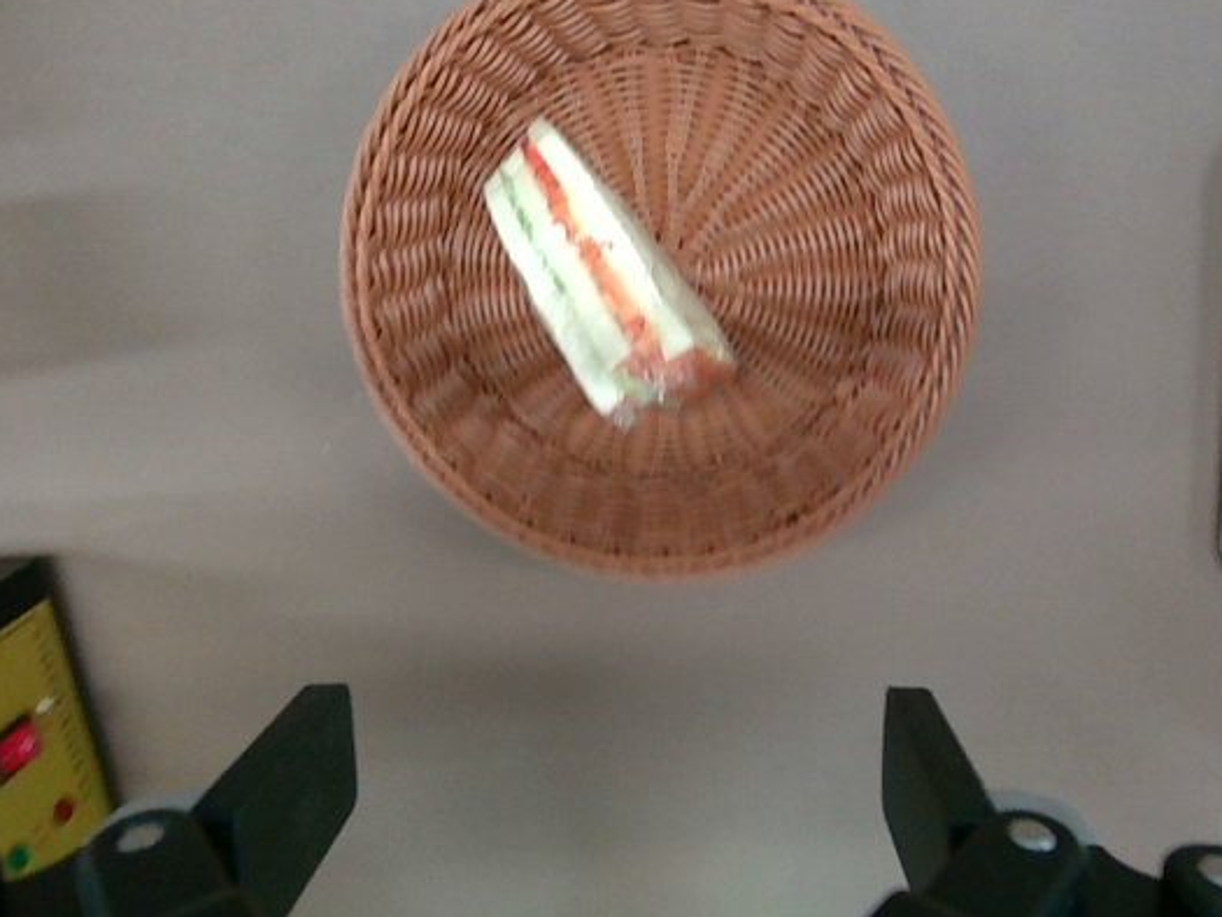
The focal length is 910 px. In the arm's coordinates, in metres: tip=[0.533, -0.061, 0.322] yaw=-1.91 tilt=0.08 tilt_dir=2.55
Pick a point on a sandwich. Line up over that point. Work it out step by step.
Sandwich: pixel (601, 275)
Where the gripper would land: (678, 357)
Error right in the image ≈ -0.028 m
Error up in the image ≈ 0.054 m
Image right, in the arm's axes = (cos(yaw), sin(yaw)) = (cos(-1.91), sin(-1.91)) = (-0.333, -0.943)
Image up, in the arm's axes = (-sin(yaw), cos(yaw)) = (0.943, -0.333)
Move = error right · image right + error up · image up = -0.028 · (-0.333, -0.943) + 0.054 · (0.943, -0.333) = (0.060, 0.008) m
Goal = tip + move = (0.533, -0.061) + (0.060, 0.008) = (0.593, -0.053) m
Distance to move = √(0.060² + 0.008²) = 0.061 m
Lined up before moving (within 0.02 m)? 0.061 ≥ 0.02, so no
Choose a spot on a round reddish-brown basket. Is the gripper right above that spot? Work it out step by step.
Round reddish-brown basket: pixel (874, 468)
Where the gripper would land: (678, 357)
Error right in the image ≈ 0.095 m
Error up in the image ≈ -0.046 m
Image right, in the arm's axes = (cos(yaw), sin(yaw)) = (cos(-1.91), sin(-1.91)) = (-0.333, -0.943)
Image up, in the arm's axes = (-sin(yaw), cos(yaw)) = (0.943, -0.333)
Move = error right · image right + error up · image up = 0.095 · (-0.333, -0.943) + (-0.046) · (0.943, -0.333) = (-0.075, -0.074) m
Goal = tip + move = (0.533, -0.061) + (-0.075, -0.074) = (0.458, -0.135) m
Distance to move = √((-0.075)² + (-0.074)²) = 0.105 m
Lined up (within 0.02 m)? 0.105 ≥ 0.02, so no
